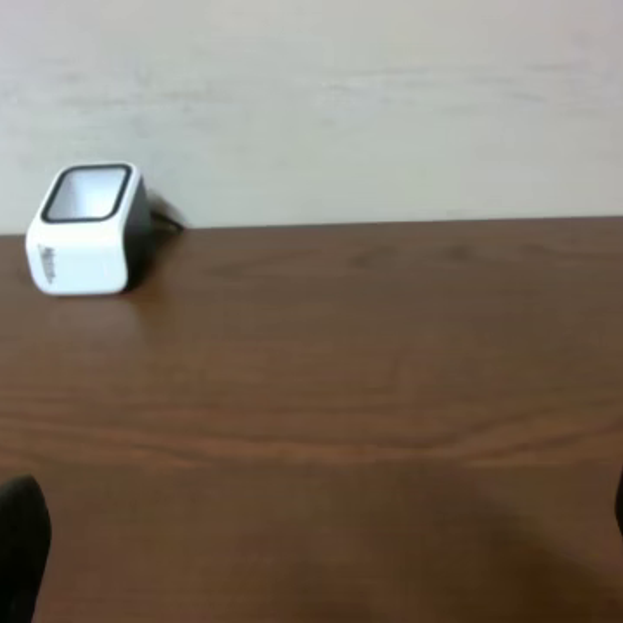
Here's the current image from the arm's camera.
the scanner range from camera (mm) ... 474
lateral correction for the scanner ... left
